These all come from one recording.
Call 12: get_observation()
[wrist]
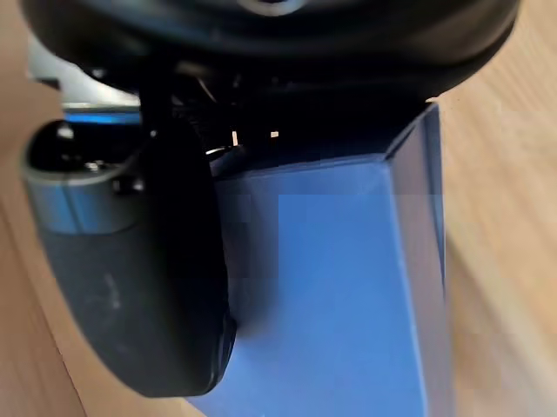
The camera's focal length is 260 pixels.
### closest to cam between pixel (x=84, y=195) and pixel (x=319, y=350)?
pixel (x=84, y=195)

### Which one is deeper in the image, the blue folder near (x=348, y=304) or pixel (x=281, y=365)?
pixel (x=281, y=365)

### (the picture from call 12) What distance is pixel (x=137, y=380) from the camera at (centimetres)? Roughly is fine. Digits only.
7

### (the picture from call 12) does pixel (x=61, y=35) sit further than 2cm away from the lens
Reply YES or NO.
YES

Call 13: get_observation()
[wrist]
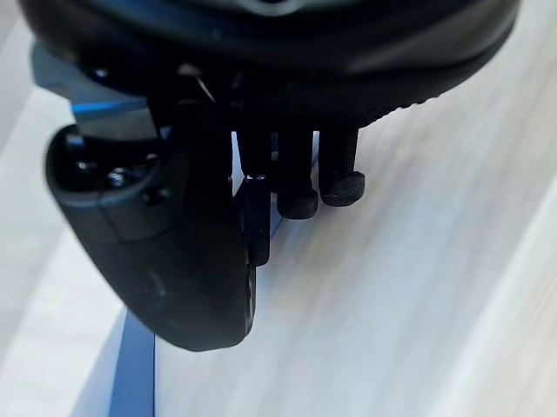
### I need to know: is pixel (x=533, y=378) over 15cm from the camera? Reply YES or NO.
NO

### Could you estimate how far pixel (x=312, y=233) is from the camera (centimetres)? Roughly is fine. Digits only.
13

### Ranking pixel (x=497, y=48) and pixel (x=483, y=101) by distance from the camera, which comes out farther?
pixel (x=483, y=101)

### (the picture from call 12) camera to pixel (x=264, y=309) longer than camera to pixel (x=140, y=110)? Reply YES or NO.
YES

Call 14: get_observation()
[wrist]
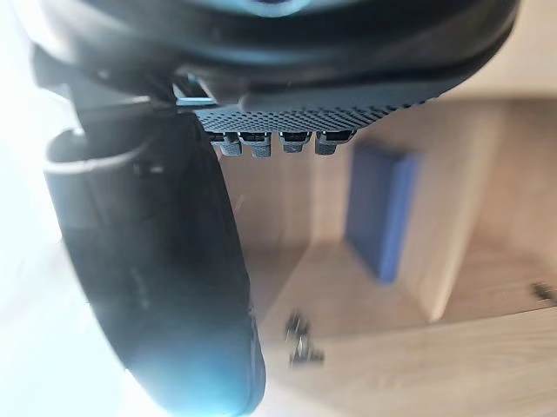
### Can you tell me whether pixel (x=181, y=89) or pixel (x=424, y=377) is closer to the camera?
pixel (x=181, y=89)

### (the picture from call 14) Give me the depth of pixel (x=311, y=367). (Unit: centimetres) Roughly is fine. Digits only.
41

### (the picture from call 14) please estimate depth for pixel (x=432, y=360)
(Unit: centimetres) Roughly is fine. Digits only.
42

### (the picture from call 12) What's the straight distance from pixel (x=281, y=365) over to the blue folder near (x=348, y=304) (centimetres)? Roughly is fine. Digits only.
4

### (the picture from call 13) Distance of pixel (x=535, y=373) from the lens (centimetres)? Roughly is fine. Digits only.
7

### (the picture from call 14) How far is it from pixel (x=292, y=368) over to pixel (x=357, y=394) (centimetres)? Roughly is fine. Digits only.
10

